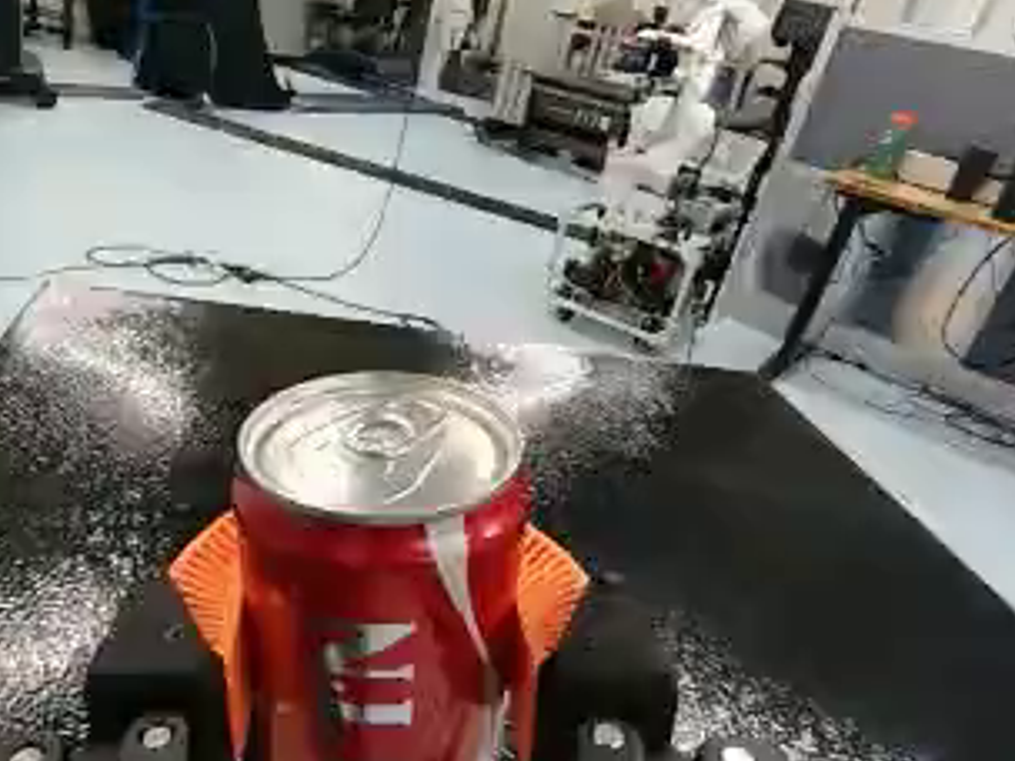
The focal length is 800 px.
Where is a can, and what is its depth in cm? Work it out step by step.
Pixel: (368, 685)
Edges: (248, 634), (519, 634)
Span in the image = 519 - 248 = 271 px
True span ≈ 5.3 cm
Depth = focal length * true span / span in the image = 800 * 5.3 / 271 = 15.6 cm
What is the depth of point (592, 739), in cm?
12.7
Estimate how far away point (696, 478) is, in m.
0.414
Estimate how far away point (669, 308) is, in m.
2.843
